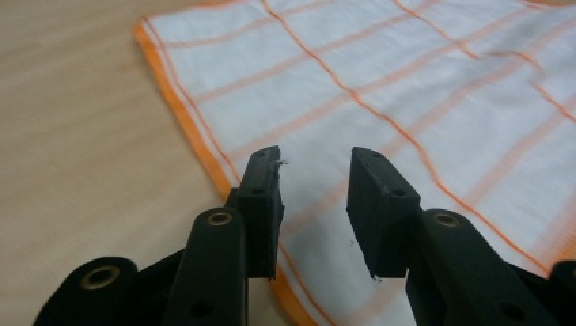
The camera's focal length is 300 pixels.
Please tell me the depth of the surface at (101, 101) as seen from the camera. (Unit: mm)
~171mm
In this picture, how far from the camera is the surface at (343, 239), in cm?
~13.2cm
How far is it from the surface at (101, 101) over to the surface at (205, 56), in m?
~0.068m
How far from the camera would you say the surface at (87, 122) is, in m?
~0.162m
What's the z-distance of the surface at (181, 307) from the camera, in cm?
~4.8cm
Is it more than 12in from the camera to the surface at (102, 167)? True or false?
False
